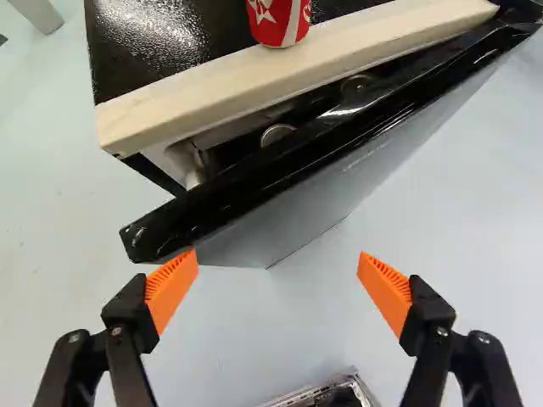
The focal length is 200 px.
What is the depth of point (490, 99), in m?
1.114
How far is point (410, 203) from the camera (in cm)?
97.2
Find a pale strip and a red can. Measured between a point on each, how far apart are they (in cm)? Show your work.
Pale strip: pixel (215, 92), depth ≈ 19.0 cm
Red can: pixel (280, 23), depth ≈ 17.4 cm
Gap across the image ≈ 8.0 cm
Depth gap = 19.0 - 17.4 = 1.6 cm
Total distance = √(gap across the image² + depth gap²) = √(8.0² + 1.6²) = 8.2 cm
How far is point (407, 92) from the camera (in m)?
0.191
